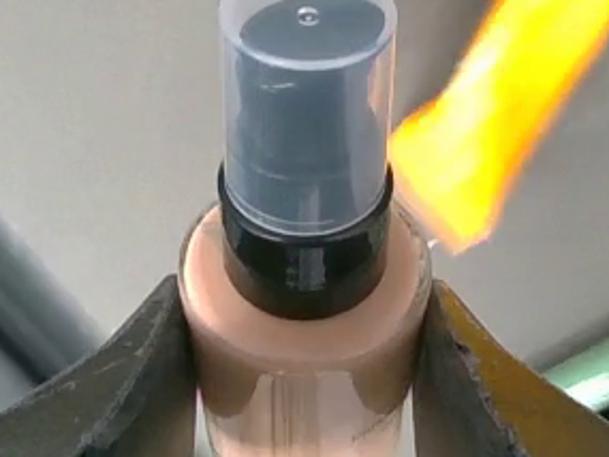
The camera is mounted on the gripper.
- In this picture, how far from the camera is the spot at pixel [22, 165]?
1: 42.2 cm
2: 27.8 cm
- 2
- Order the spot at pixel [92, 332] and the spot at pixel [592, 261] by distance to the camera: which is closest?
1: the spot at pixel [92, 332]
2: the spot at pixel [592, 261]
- 2
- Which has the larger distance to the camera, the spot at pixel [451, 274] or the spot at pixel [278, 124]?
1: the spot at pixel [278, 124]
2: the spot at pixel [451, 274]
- 2
